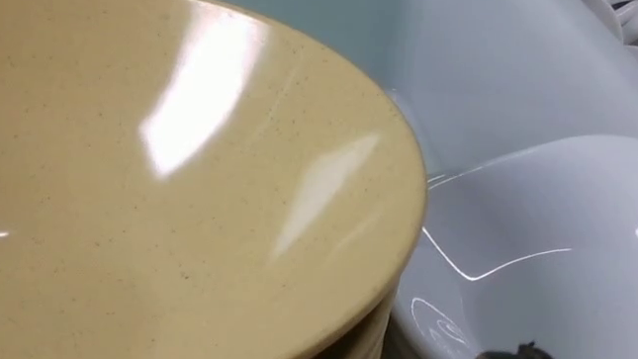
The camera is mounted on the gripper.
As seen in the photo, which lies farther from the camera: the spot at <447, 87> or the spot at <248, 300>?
spot at <447, 87>
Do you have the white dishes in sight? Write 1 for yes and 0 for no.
1
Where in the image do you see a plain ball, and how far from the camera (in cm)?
plain ball not visible
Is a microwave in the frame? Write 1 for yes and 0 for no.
0
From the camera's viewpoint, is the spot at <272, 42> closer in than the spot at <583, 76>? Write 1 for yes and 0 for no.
1
